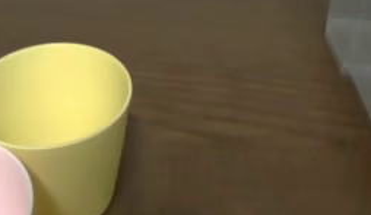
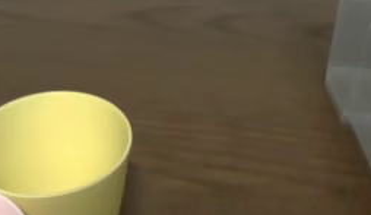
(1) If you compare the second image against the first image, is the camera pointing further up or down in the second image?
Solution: up
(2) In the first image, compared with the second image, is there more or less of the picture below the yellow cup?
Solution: more
